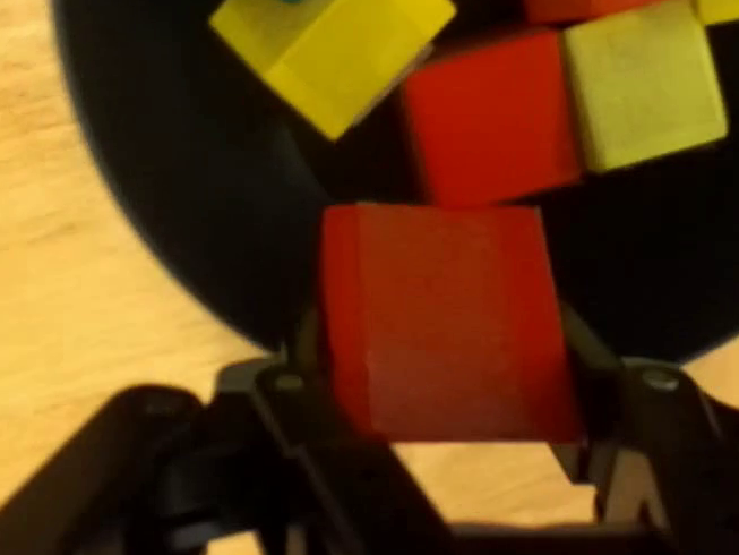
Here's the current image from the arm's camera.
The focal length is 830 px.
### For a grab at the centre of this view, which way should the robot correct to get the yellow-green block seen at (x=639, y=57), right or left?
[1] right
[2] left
[1] right

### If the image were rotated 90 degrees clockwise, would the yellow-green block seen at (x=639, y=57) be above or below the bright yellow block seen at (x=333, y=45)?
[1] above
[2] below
[2] below

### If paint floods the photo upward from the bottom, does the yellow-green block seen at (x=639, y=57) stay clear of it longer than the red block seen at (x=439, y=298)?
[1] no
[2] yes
[2] yes

